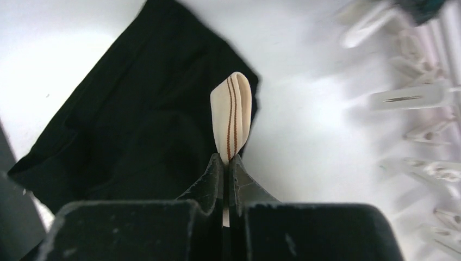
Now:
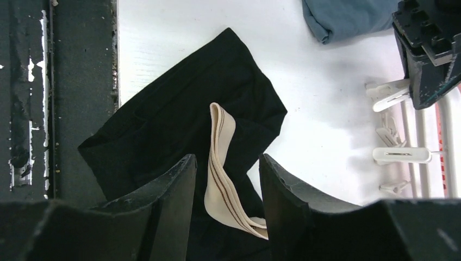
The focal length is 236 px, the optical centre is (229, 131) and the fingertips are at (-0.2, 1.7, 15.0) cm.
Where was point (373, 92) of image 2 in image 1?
[344, 17]
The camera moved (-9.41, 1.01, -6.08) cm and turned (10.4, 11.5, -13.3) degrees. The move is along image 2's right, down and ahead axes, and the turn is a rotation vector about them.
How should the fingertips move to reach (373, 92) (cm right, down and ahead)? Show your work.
In image 1: (344, 17)
Lens distortion: small
Corrected for the turn = (344, 17) rotated by (-10.4, -11.5, 13.3) degrees = (301, 92)
Disparity in x = 301 - 373 = -72 px
Pixels from centre = 301 - 229 = 72 px
Depth = (focal length × move right - pixels from centre × move ahead) / disparity = (236 × (-9.41) - 72 × (-6.08)) / (-72) = (-2220.76 - (-437.76)) / (-72) = -1783 / (-72) = 24.8 cm
Right of the camera ≈ 15.4 cm
Down from the camera ≈ -4.2 cm
From the fingertips = (right, down, depth) - fingertips = (15.4, -4.2, 24.8) - (-0.2, 1.7, 15.0) = (15.6, -5.9, 9.8) cm
Between the fingers? no
